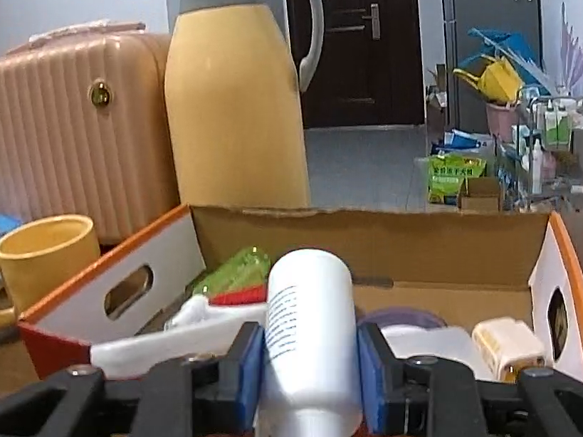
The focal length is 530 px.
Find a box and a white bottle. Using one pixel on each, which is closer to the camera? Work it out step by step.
Box: pixel (477, 193), depth ~ 217.3 cm
White bottle: pixel (310, 382), depth ~ 11.7 cm
Compare the depths: 11.7 < 217.3
Answer: white bottle
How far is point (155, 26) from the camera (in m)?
2.625
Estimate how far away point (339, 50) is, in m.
4.510
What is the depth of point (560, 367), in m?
0.265
